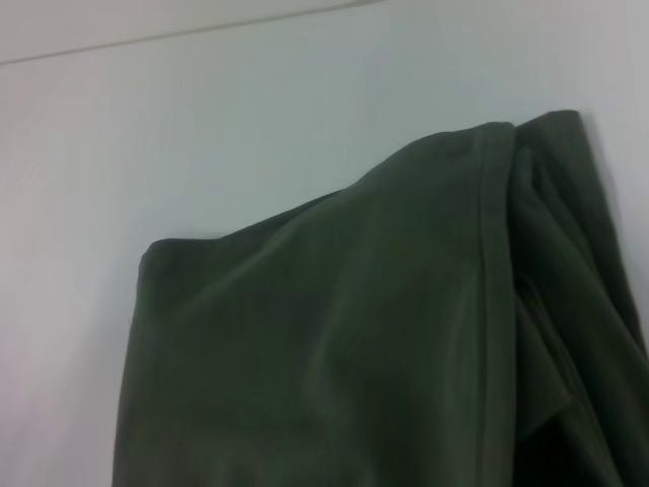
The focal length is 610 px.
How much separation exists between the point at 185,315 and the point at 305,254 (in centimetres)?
8.7

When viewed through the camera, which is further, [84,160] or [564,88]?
[84,160]

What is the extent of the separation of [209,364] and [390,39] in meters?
0.223

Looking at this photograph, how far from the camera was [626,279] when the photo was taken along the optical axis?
251 mm

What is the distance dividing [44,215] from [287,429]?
31.2 cm

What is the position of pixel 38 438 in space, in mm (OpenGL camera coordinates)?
(-188, -125, -399)

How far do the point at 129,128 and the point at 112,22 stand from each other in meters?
0.147

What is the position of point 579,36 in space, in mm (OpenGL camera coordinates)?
(125, 105, -312)

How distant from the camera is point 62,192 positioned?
1.647 feet

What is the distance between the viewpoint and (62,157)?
524 millimetres

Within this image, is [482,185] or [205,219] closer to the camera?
[482,185]

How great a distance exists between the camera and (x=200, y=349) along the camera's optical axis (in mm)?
347

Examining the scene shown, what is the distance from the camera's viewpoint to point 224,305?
35.1cm

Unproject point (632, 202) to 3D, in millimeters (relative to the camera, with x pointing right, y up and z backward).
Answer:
(129, 18, -264)

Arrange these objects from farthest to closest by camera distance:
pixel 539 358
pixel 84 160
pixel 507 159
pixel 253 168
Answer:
pixel 84 160 > pixel 253 168 > pixel 507 159 > pixel 539 358

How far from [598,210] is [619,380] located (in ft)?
0.242

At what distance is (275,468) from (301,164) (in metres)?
0.175

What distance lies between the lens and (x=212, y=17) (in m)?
0.491

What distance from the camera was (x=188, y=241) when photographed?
1.306ft

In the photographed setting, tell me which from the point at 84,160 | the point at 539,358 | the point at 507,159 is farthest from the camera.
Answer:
the point at 84,160

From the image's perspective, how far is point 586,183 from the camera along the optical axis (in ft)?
0.897

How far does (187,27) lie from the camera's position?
50.4 cm

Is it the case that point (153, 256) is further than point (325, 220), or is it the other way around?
point (153, 256)
